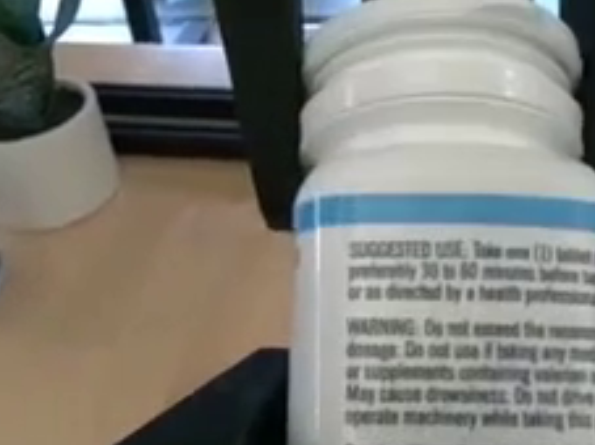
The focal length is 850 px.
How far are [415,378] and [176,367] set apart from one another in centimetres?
45.0

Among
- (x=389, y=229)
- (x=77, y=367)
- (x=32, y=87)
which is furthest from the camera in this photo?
(x=32, y=87)

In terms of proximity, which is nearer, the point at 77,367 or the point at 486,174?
the point at 486,174

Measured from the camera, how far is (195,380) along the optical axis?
1.713ft

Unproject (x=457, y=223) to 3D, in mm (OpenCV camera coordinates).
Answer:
(20, 0, 103)

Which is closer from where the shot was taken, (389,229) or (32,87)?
(389,229)

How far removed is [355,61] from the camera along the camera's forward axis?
0.118 metres

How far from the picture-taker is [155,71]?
84.7 cm

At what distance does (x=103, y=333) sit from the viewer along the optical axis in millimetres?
563

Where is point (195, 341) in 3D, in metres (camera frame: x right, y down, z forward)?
(-0.064, 0.077, 0.550)

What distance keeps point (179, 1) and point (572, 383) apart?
329.3cm

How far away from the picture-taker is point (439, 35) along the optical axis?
11.7 centimetres

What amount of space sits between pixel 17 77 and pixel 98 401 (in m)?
0.223

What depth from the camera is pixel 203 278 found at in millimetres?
597

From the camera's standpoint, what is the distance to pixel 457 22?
0.384 feet

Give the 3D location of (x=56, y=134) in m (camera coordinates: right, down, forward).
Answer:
(-0.167, -0.061, 0.610)

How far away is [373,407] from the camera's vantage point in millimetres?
96

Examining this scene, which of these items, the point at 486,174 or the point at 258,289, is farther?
the point at 258,289

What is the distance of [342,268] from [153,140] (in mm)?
636

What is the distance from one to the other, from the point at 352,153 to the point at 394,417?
3.6 centimetres

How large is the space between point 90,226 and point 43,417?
0.186 m

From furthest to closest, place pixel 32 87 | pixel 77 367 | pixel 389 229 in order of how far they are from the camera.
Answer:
pixel 32 87
pixel 77 367
pixel 389 229

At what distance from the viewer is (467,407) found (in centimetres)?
9.6
